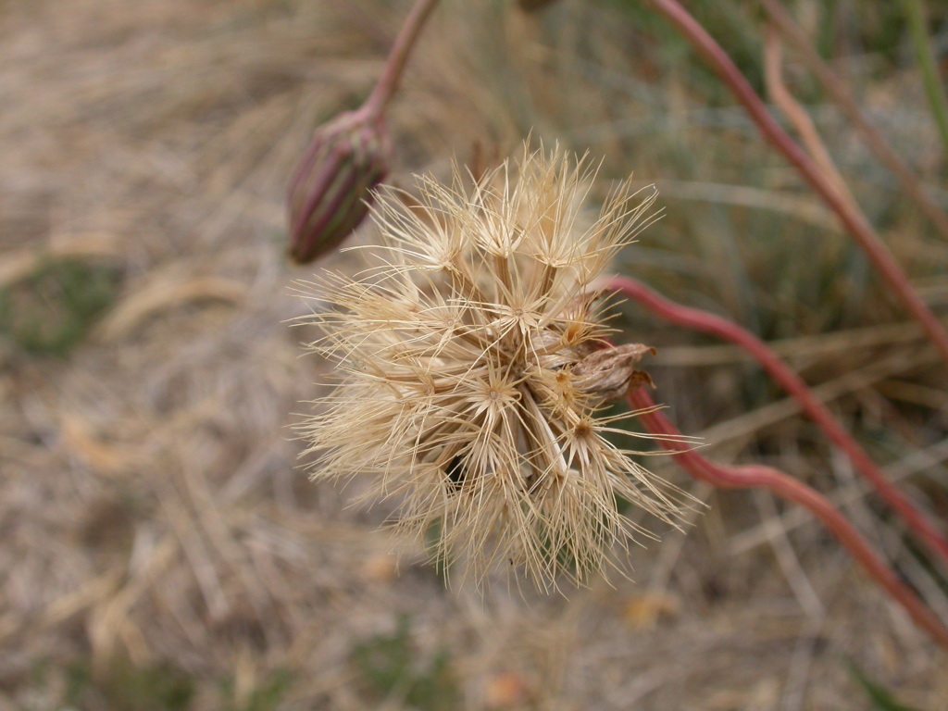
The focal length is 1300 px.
Prompt: Along the viewing direction, how far away is the unopened bud? I need it in cm.
Response: 11.1 centimetres

Prompt: Along the viewing direction, how far away is the surface at <371, 423>? I need it in cm.
Response: 9.1 centimetres

Prompt: Along the viewing direction, how far away is the surface at <491, 417>? I need it in cm.
Response: 8.9 centimetres

Prompt: Along the viewing direction, how far away is the surface at <463, 226>? I need it in cm.
Response: 9.3 centimetres

Prompt: Along the viewing direction, how far away is the surface at <338, 462>? I need it in cm.
Response: 8.9 centimetres

Prompt: Give the 3D distance separating the surface at <491, 417> and the unopened bud seen at <334, 183>. I need it in cm.
Response: 3.2 centimetres

Prompt: Please compute the straight-line distance between the surface at <371, 423> and the surface at <338, 462>. I need it in cm.
Response: 0.4 centimetres

